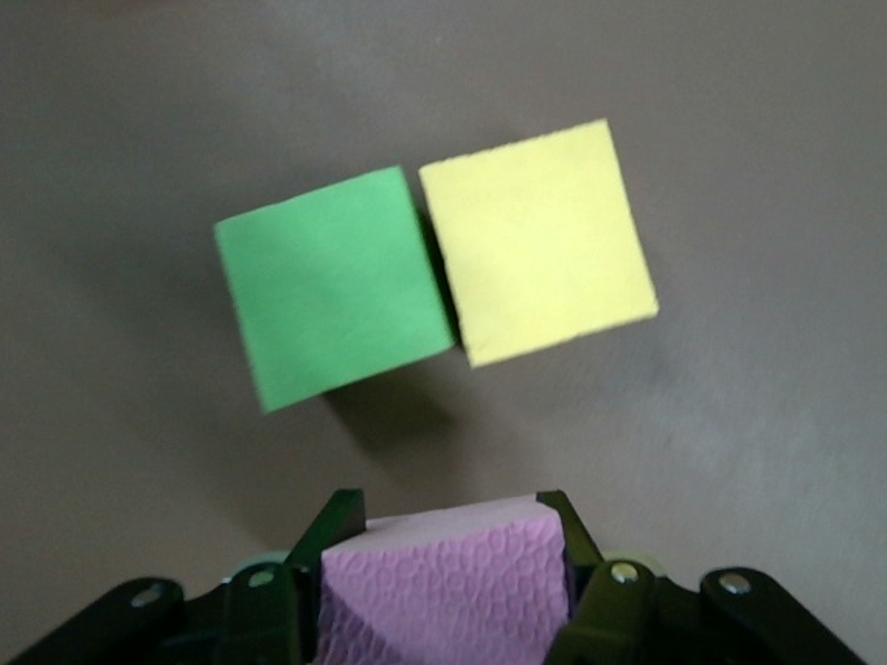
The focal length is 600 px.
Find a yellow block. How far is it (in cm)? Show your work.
Position in the image: (530, 215)
Edge pixels: (511, 145), (565, 339)
Apparent size = sqrt((565 - 511)**2 + (339 - 145)**2) = 201 px
True size ~ 6.3 cm
Depth = focal length * true size / apparent size = 600 * 6.3 / 201 = 18.8 cm
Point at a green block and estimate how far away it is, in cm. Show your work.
Position in the image: (337, 300)
Edge pixels: (239, 318), (428, 257)
Apparent size = sqrt((428 - 239)**2 + (318 - 257)**2) = 199 px
True size ~ 6.0 cm
Depth = focal length * true size / apparent size = 600 * 6.0 / 199 = 18.1 cm
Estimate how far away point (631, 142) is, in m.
0.245
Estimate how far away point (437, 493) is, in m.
0.235
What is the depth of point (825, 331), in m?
0.241
